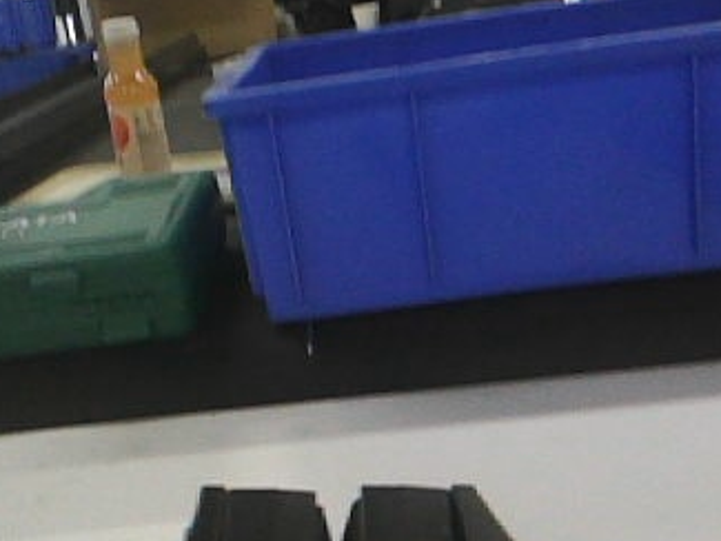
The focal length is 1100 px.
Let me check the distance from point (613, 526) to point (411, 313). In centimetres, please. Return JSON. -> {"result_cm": 27.9}
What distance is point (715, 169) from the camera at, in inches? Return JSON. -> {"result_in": 30.0}
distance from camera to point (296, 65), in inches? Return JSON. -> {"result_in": 41.7}
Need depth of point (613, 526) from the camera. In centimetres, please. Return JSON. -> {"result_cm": 56.7}
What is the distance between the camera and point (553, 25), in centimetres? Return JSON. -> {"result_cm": 104.8}
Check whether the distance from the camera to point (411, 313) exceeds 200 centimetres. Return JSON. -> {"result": false}
